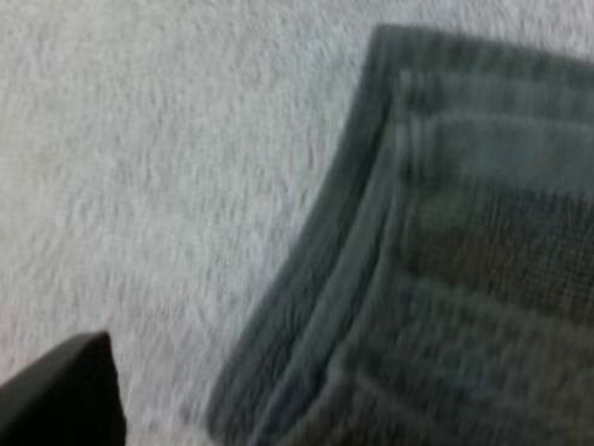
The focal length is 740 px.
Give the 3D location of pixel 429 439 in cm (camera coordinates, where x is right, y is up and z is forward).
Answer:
(3.4, -5.5, 18.9)

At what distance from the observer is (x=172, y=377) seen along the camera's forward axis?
0.757 ft

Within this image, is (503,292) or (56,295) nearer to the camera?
(503,292)

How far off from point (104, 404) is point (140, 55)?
17.4 centimetres

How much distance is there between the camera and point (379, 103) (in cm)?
20.8

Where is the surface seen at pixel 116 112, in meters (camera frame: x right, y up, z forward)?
(-0.060, 0.037, 0.256)

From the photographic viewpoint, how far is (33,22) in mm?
282

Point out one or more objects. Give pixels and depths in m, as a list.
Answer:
- folded dark grey-green towel (526,230): 0.183 m

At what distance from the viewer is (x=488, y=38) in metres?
0.19

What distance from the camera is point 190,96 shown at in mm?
241

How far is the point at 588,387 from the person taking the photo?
17.2 cm

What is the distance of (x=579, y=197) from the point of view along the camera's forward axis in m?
0.18

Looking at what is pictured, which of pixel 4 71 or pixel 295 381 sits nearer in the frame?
pixel 295 381

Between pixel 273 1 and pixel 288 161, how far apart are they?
51 millimetres

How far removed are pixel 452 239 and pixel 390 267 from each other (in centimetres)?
1.9

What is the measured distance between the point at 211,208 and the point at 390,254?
62mm

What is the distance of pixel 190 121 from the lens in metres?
0.24
